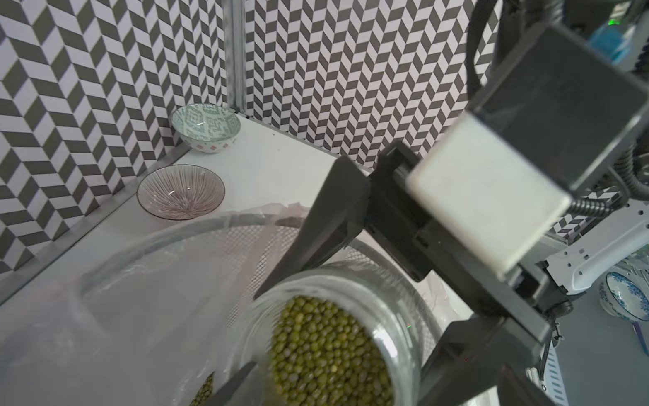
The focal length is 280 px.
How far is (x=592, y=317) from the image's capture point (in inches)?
21.70

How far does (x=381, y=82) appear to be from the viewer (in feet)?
2.041

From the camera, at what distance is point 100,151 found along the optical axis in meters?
0.489

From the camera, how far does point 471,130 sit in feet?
0.182

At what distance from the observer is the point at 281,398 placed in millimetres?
128

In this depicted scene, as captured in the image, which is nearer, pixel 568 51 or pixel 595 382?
pixel 568 51

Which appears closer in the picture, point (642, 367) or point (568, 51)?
point (568, 51)

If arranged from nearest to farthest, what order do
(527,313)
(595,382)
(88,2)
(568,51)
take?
(568,51) < (527,313) < (88,2) < (595,382)

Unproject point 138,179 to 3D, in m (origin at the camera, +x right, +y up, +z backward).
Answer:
(-0.340, 0.039, -0.572)

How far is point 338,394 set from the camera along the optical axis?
0.119 metres

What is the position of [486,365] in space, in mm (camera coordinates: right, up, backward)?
(69, -65, -110)

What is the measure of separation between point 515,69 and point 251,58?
28.86 inches

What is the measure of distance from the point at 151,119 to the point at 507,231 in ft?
2.072

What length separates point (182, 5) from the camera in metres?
0.520

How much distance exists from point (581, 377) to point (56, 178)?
3.010 ft

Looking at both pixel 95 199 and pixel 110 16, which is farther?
pixel 95 199

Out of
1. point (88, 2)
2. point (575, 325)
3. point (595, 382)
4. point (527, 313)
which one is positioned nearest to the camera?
point (527, 313)

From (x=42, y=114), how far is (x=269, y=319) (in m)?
0.440

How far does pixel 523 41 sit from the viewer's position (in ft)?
0.187

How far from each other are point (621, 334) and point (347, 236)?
31.79 inches

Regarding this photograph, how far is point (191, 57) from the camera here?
1.934 ft

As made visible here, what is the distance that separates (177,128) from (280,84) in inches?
10.14

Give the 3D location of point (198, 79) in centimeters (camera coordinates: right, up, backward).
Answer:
(-25.8, 24.2, -63.0)
